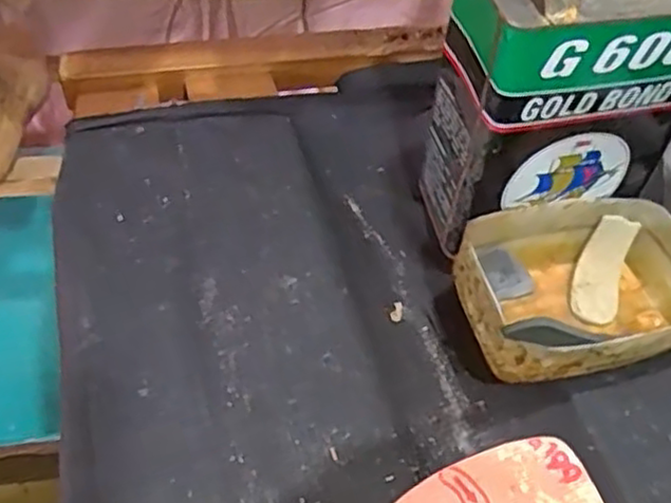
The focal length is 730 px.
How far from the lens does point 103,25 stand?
0.990m

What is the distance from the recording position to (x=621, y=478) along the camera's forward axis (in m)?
0.509

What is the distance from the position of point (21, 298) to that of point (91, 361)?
1.269ft

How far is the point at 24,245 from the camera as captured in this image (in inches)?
35.81

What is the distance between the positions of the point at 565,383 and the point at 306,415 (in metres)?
0.197

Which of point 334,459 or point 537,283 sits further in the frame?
point 537,283

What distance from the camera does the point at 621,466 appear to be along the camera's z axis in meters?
0.512

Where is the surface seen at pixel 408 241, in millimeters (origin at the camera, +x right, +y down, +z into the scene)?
(67, -10, 673)

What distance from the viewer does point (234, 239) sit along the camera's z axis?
61.3cm

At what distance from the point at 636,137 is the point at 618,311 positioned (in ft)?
0.462

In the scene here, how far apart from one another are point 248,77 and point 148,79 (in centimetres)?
10.1

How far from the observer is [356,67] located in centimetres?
78.1

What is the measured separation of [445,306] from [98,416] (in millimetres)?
294

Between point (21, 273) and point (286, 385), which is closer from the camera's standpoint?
point (286, 385)

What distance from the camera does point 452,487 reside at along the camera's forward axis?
1.011ft

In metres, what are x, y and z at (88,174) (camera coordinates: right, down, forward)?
(-0.221, -0.069, 0.655)

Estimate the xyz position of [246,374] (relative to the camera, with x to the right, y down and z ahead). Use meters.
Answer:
(-0.064, 0.089, 0.534)

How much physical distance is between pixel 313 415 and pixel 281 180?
23.2 centimetres

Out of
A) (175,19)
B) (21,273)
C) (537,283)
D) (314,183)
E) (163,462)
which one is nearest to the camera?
(163,462)

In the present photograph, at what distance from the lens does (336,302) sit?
0.582m

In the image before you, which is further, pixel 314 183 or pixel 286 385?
pixel 314 183

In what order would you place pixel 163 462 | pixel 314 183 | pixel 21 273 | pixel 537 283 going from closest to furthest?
pixel 163 462 < pixel 537 283 < pixel 314 183 < pixel 21 273

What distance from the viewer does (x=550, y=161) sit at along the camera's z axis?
537 mm
